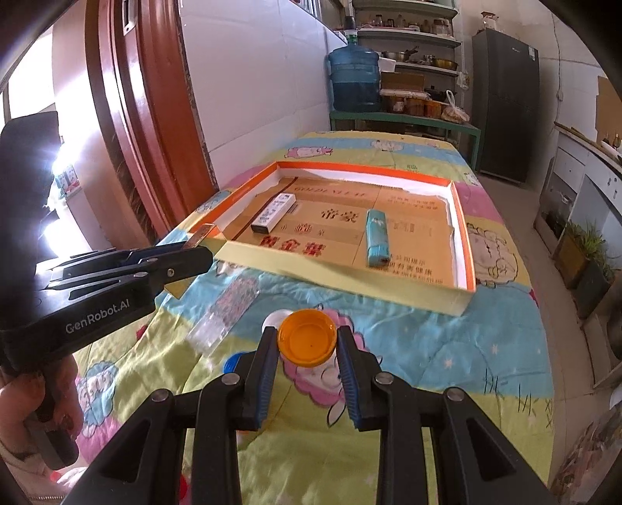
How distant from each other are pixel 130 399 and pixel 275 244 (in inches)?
8.80

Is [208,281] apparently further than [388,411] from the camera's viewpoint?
Yes

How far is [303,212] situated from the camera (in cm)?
30.5

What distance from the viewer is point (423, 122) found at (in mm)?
923

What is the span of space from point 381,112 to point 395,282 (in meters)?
1.230

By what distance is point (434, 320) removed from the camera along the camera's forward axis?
0.581ft

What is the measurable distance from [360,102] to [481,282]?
120.5 cm

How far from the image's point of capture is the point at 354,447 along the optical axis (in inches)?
4.63

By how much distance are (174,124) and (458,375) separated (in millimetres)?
476

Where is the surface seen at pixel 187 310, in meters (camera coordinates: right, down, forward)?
(-0.118, 0.038, 0.210)

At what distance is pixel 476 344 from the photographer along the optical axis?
15.3 cm

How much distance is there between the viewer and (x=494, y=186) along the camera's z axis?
1.473m

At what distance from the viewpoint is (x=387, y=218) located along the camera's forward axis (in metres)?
0.278

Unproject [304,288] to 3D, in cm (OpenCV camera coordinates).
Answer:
(-0.4, 1.5, 21.4)

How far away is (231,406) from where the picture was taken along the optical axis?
65 mm

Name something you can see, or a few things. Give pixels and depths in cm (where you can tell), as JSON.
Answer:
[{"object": "blue cap", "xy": [232, 363]}, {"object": "orange cap", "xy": [306, 337], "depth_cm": 11.9}, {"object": "clear plastic case", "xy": [226, 314]}]

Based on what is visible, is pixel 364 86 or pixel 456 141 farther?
pixel 456 141

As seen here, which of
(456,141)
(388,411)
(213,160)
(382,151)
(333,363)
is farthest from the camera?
(456,141)
